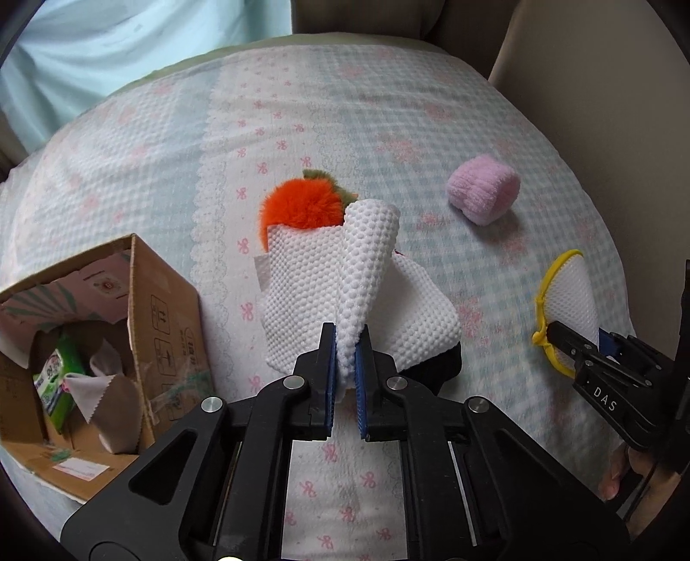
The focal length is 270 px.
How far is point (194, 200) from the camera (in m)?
0.248
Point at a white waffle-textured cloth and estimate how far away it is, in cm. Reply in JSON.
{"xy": [343, 275], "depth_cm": 12.2}
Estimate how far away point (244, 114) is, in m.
0.303
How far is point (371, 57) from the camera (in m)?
0.389
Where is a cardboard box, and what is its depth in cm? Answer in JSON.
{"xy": [120, 293], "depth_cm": 15.6}
